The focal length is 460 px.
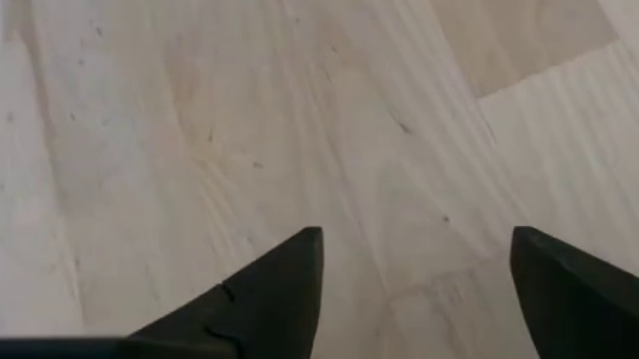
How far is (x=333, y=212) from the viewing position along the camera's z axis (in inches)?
5.56

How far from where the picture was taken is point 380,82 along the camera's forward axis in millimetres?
146

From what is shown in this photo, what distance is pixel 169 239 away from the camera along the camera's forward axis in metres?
0.153

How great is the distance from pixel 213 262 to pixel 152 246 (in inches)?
0.86

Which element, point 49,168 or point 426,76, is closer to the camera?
point 426,76

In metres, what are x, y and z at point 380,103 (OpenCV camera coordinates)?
(0.020, -0.024, 0.145)

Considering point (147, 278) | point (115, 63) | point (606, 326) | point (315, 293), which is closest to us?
point (606, 326)

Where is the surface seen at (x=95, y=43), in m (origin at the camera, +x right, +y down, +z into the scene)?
(-0.082, -0.050, 0.179)

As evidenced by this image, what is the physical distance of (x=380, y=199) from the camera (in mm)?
138

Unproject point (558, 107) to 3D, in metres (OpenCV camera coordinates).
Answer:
(0.071, -0.021, 0.130)

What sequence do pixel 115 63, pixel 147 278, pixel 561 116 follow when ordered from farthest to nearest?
pixel 115 63 > pixel 147 278 > pixel 561 116

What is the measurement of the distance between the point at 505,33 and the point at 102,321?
155 millimetres

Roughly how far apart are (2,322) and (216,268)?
2.94 inches

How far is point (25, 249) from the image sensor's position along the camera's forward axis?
6.55 inches

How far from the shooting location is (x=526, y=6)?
139mm

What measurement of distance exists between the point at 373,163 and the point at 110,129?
0.307ft

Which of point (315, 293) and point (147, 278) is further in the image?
point (147, 278)

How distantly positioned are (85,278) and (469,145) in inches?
5.07

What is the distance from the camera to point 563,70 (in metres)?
0.132

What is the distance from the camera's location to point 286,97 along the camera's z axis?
0.505ft

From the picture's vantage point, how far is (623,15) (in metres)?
0.130

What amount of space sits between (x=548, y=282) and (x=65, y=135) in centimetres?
16.3
